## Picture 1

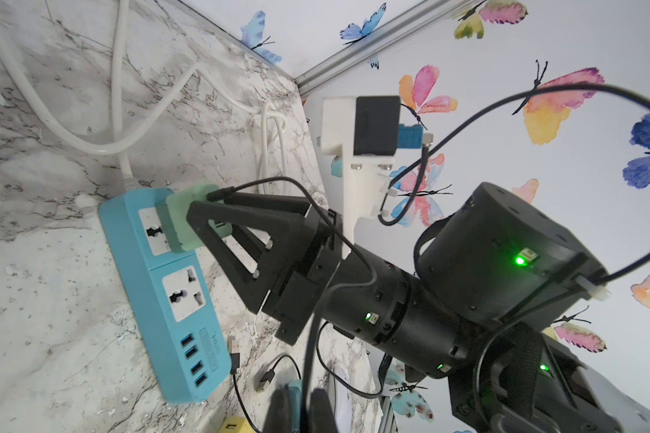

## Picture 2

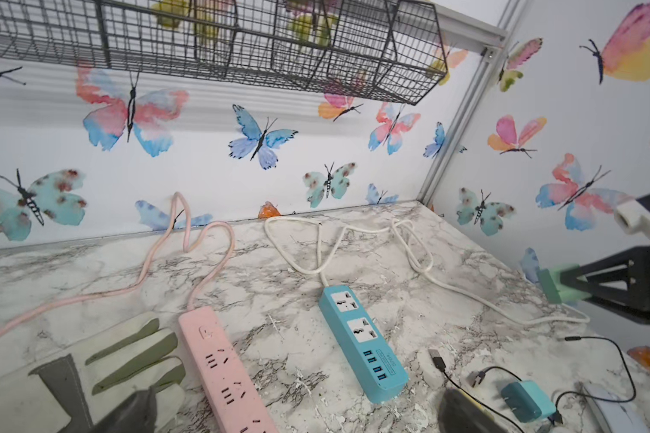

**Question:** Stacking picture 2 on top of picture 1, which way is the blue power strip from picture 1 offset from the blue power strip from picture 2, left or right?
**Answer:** left

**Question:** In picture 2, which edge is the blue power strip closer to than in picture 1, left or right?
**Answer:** right

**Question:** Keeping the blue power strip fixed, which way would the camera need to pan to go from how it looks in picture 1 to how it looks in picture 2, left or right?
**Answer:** left

